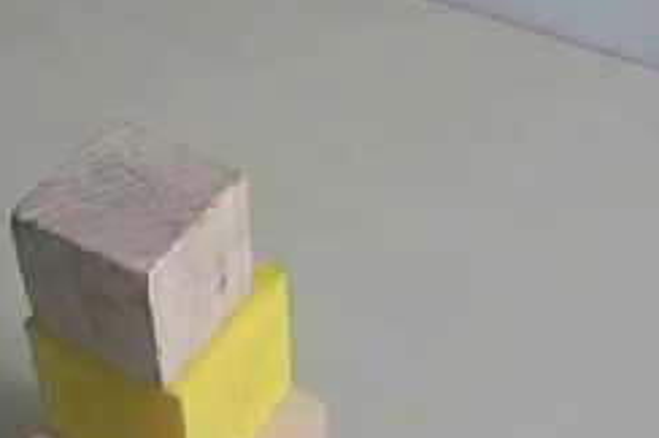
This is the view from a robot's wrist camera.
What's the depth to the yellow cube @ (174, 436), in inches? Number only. 16.2
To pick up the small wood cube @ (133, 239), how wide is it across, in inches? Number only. 2.8
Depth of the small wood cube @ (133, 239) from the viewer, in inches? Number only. 14.6
